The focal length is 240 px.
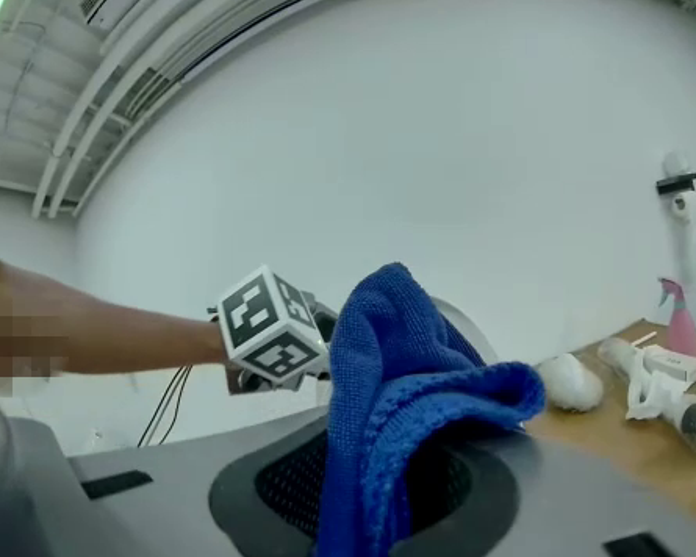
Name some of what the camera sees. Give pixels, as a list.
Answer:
- cloth (394, 385)

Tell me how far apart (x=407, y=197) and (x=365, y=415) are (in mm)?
773

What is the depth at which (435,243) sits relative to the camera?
72.1 centimetres

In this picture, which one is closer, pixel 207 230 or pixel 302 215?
pixel 302 215

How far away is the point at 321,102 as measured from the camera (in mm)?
886

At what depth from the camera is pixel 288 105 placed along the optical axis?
938mm

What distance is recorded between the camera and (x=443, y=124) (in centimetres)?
72.7

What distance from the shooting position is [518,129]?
25.29 inches

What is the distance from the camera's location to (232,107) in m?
1.058

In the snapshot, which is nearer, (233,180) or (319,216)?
(319,216)

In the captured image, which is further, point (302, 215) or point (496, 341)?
point (302, 215)

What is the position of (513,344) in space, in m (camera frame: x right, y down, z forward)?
(0.524, 0.210, 0.629)

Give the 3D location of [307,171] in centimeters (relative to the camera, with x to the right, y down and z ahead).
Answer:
(-16.2, -41.8, 87.8)

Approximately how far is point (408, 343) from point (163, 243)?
1.520 m

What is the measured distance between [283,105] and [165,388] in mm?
1638

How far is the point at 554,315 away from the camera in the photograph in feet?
1.937

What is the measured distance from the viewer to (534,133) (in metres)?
0.624

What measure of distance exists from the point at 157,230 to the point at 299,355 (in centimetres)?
150.5
